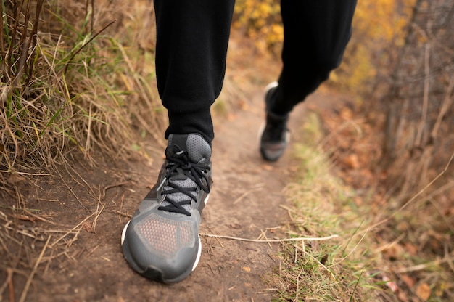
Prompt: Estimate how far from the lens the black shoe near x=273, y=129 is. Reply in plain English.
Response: In camera coordinates, the black shoe near x=273, y=129 has a depth of 119.0 cm.

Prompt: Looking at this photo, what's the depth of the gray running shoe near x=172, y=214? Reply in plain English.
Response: The gray running shoe near x=172, y=214 is at a depth of 66.8 cm.

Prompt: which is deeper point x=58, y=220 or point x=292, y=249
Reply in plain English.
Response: Of point x=58, y=220 and point x=292, y=249, the more remote from the camera is point x=292, y=249.

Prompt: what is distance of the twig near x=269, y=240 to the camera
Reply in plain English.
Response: The twig near x=269, y=240 lies at roughly 78.4 cm from the camera.

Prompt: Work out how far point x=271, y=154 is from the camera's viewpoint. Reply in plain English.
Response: Seen from the camera, point x=271, y=154 lies at a depth of 123.6 cm.

